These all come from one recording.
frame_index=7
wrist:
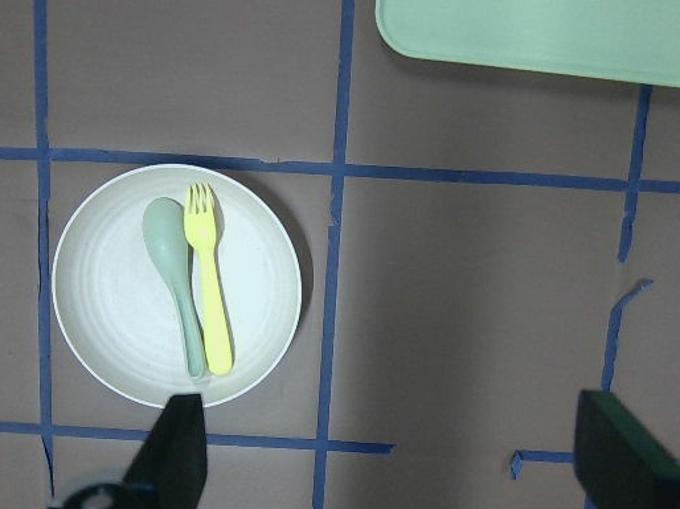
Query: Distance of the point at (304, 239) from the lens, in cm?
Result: about 50.9 cm
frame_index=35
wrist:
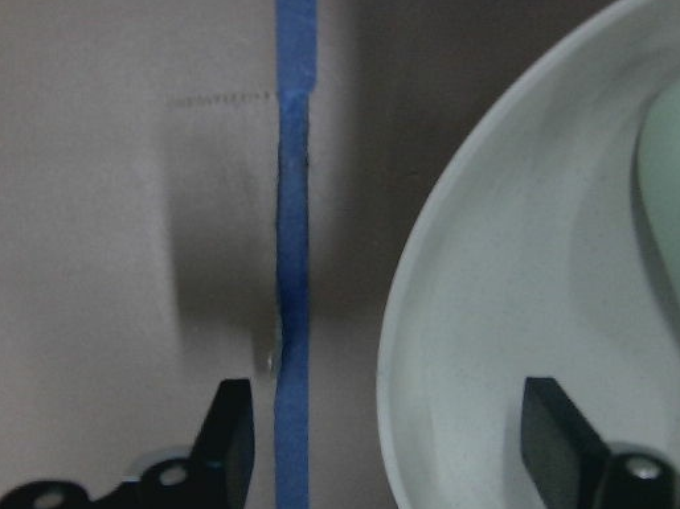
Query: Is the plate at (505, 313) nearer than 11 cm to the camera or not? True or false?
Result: false
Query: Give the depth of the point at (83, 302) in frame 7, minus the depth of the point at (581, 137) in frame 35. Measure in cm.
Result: 33.4 cm
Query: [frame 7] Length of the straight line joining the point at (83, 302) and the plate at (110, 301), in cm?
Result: about 2.0 cm
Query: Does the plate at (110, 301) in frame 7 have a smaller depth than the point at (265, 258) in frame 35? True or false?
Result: false
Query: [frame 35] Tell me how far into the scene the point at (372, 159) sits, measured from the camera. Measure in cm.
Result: about 17.7 cm
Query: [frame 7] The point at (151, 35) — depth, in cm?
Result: about 48.1 cm
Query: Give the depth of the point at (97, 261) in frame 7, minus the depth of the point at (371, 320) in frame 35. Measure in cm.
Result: 31.4 cm
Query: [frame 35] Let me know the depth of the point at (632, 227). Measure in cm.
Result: about 18.5 cm
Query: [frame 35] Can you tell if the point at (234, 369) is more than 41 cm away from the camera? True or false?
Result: false
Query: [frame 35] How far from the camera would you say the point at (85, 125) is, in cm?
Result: about 17.2 cm
